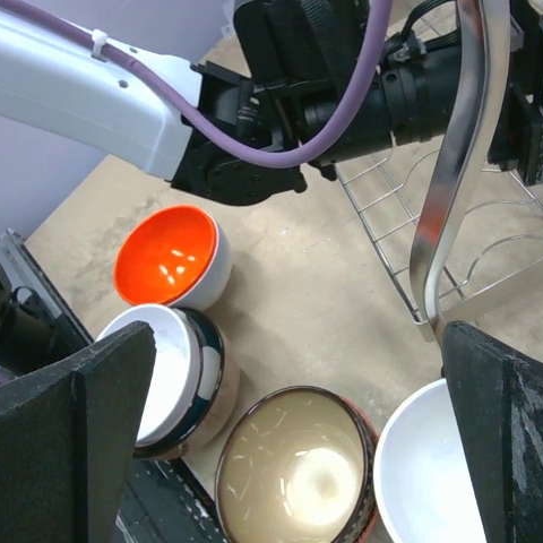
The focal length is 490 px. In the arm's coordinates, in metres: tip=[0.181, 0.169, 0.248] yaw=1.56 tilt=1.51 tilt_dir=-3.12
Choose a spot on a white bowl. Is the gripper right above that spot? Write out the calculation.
White bowl: pixel (425, 481)
Where the gripper would land: (445, 474)
Gap right in the picture ~ -0.010 m
Gap up in the picture ~ -0.005 m
Picture right, in the arm's axes = (cos(yaw), sin(yaw)) = (cos(1.56), sin(1.56)) = (0.011, 1.000)
Picture up, in the arm's axes = (-sin(yaw), cos(yaw)) = (-1.000, 0.011)
Move = gap right * picture right + gap up * picture up = -0.010 * (0.011, 1.000) + (-0.005) * (-1.000, 0.011) = (0.005, -0.010) m
New position = tip + move = (0.181, 0.169) + (0.005, -0.010) = (0.186, 0.159) m
Distance to move = sqrt(0.005**2 + (-0.010)**2) = 0.011 m
Lined up (within 0.02 m)? 0.011 < 0.02, so yes
